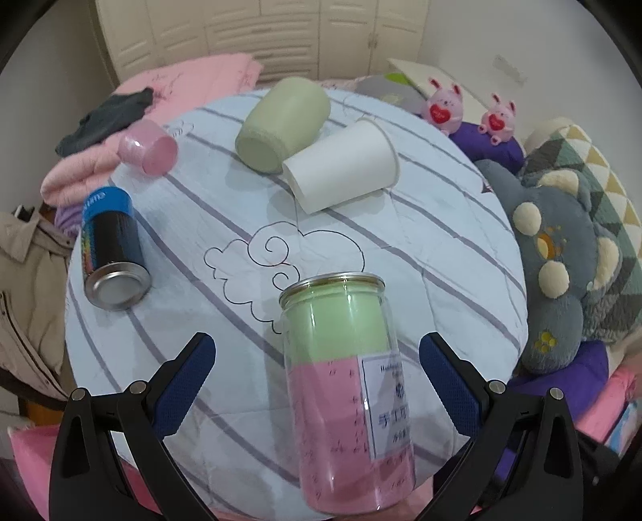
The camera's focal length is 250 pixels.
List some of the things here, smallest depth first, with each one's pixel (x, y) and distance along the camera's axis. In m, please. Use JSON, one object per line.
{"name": "light green cup", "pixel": [329, 317], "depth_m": 0.120}
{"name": "white paper cup", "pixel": [360, 159], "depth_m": 0.186}
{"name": "pink plastic cup", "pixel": [145, 145], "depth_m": 0.209}
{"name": "light green cup", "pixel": [288, 119], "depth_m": 0.211}
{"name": "pink bunny toy", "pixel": [443, 110], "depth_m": 0.468}
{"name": "pink bunny toy", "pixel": [498, 122], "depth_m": 0.496}

